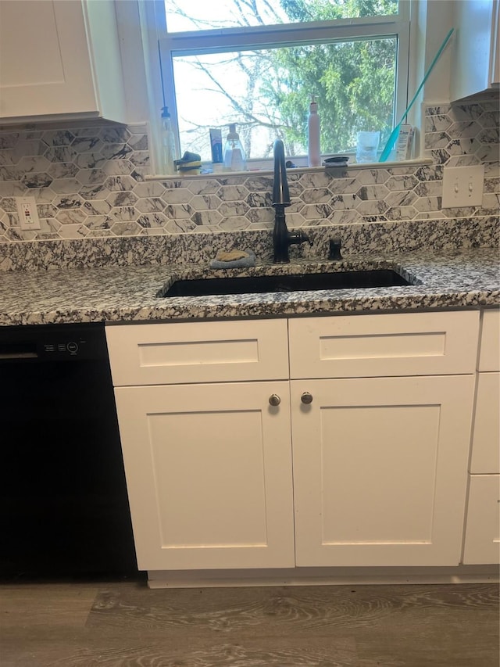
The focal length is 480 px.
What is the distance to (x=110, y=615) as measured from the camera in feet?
4.64

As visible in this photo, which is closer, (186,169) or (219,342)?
(219,342)

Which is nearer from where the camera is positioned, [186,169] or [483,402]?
[483,402]

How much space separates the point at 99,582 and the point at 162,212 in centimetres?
128

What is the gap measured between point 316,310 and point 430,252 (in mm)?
762

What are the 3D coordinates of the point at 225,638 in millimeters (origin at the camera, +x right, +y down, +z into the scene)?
(-69, 850, 1326)

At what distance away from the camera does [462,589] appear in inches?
56.8

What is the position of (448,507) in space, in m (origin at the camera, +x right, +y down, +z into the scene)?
(0.55, 0.48, 1.33)

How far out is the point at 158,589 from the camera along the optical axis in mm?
1499

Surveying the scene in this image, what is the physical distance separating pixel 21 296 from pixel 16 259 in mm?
512

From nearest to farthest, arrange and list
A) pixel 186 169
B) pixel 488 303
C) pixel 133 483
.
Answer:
1. pixel 488 303
2. pixel 133 483
3. pixel 186 169

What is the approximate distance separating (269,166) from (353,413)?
3.48ft

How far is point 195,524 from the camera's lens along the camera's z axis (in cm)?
138

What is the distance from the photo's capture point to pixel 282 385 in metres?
1.24

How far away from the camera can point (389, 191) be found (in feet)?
5.62

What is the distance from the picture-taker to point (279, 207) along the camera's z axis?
1613mm

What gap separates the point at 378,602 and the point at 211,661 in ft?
1.68

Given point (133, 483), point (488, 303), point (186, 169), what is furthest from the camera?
point (186, 169)

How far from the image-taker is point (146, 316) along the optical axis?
3.90 feet

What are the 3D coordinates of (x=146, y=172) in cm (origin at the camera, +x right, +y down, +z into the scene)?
(-38, -59, 174)

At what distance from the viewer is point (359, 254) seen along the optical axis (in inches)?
69.0

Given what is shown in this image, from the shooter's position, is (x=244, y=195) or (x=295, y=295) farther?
(x=244, y=195)

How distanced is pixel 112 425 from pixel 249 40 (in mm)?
1451
